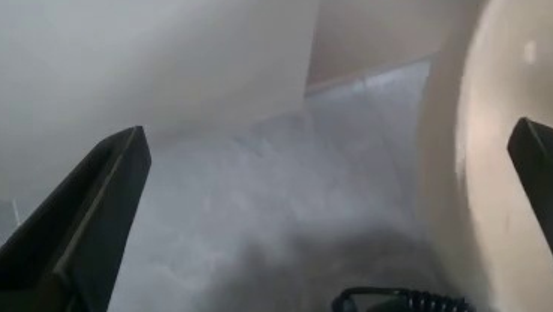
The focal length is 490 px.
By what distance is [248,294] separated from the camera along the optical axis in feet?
2.29

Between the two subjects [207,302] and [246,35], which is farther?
[207,302]

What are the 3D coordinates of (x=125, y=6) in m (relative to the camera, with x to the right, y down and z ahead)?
(-0.089, -0.088, 0.291)

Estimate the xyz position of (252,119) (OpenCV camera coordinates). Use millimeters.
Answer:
(-30, -47, 624)

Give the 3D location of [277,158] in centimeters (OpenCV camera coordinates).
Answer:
(0.3, 0.3, 73.8)

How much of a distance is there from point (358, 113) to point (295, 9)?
15.39 inches

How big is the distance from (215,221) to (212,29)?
1.333ft

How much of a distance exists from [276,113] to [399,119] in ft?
0.73

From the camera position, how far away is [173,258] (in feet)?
2.31

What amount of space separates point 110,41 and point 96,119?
0.14 m

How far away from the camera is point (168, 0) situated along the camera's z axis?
301mm

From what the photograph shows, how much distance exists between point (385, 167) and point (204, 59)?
414mm

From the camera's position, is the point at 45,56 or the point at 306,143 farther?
the point at 306,143

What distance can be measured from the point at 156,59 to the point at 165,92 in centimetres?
7.1

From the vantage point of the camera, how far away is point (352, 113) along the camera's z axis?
0.75 m

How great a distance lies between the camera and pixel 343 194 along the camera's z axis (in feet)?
2.39

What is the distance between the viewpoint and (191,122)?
553 mm

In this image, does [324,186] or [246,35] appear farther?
[324,186]

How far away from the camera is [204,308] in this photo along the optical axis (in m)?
0.69

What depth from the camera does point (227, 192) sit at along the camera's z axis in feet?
2.38

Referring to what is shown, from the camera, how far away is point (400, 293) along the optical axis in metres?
0.49
